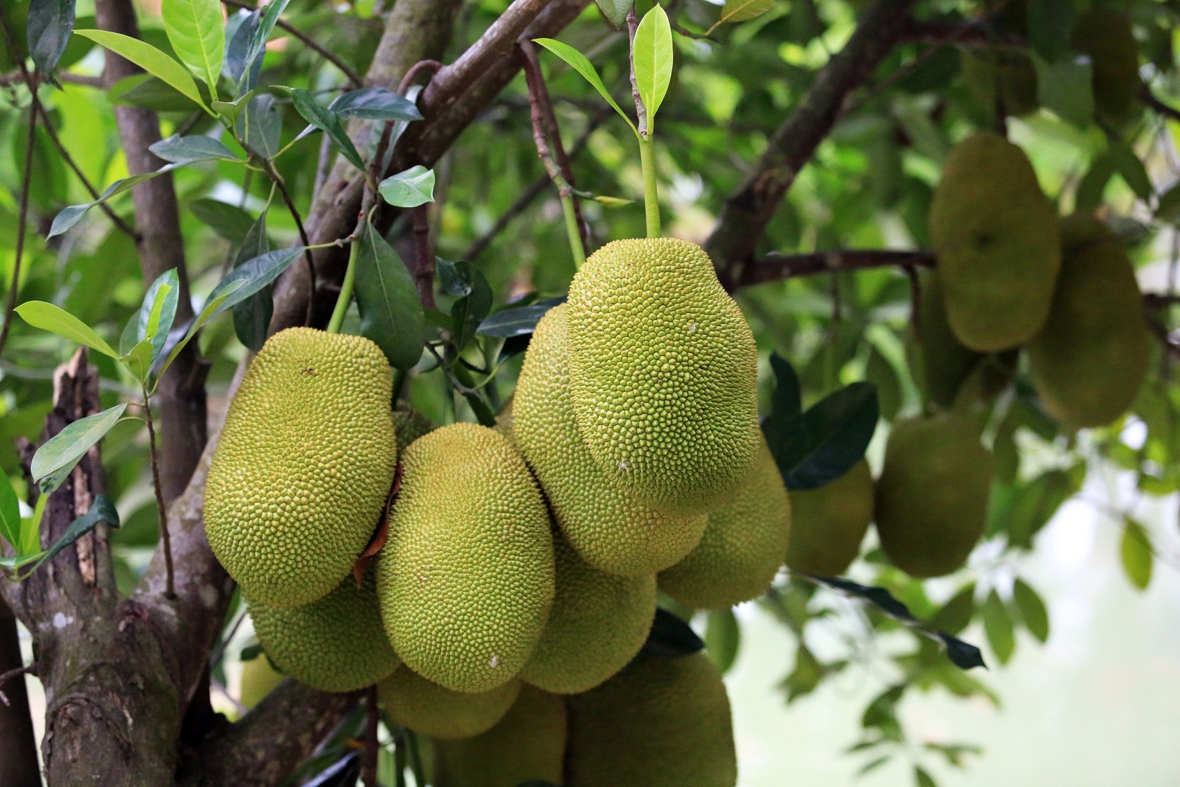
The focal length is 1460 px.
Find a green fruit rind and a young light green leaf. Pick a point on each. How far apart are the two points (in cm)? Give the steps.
Green fruit rind: pixel (301, 465), depth ~ 148.4 cm
Young light green leaf: pixel (147, 61), depth ~ 148.9 cm
Difference across the image ~ 43.9 cm
Depth difference = 148.9 - 148.4 = 0.5 cm
Total distance = sqrt(difference across the image**2 + depth difference**2) = sqrt(43.9**2 + 0.5**2) = 43.9 cm
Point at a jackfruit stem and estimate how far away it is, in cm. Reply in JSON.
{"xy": [346, 284], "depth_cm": 163.8}
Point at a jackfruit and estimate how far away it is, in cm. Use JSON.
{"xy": [664, 373], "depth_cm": 138.5}
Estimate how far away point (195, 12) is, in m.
1.521
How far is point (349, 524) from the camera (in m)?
1.516
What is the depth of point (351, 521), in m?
1.518
